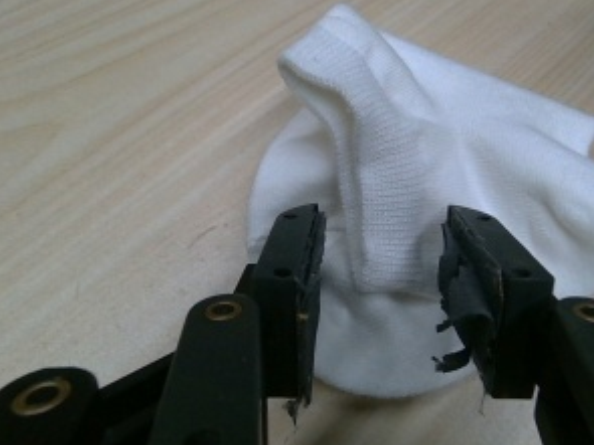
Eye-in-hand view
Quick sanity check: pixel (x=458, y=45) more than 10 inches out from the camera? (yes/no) No
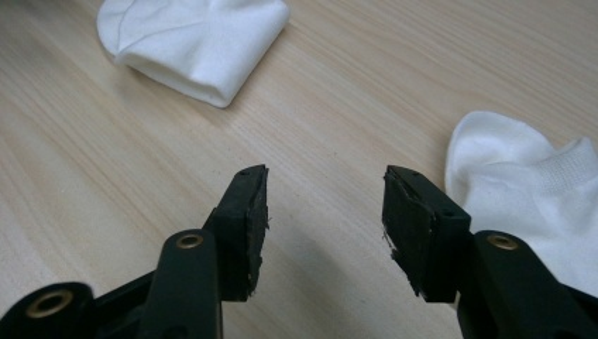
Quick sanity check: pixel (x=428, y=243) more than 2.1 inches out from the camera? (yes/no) Yes
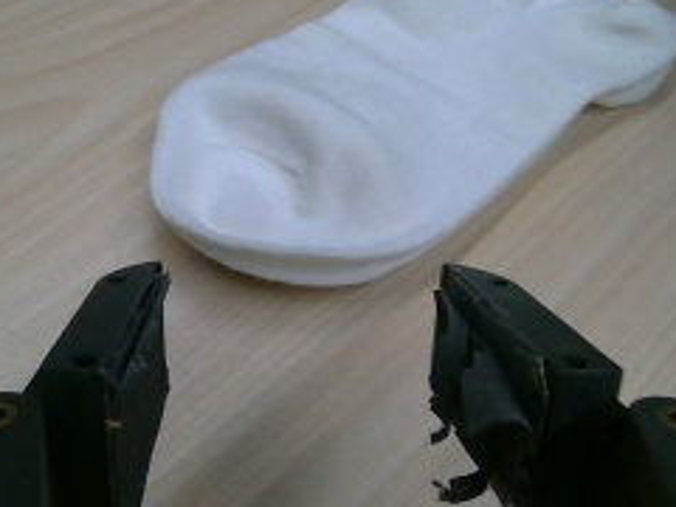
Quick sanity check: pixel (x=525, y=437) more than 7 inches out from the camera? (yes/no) No
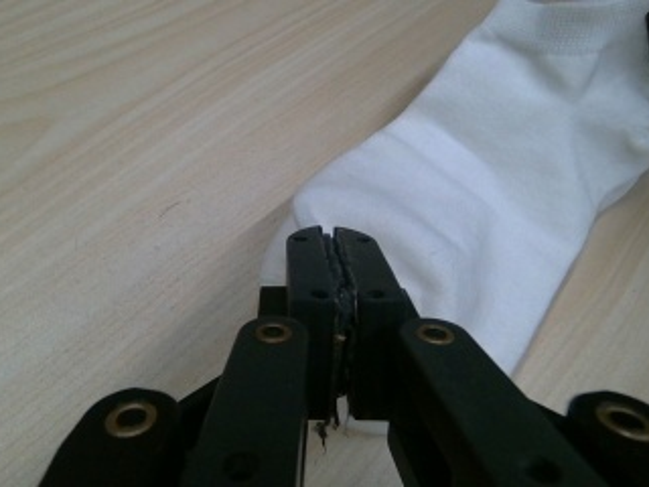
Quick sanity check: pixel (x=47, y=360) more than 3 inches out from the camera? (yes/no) Yes
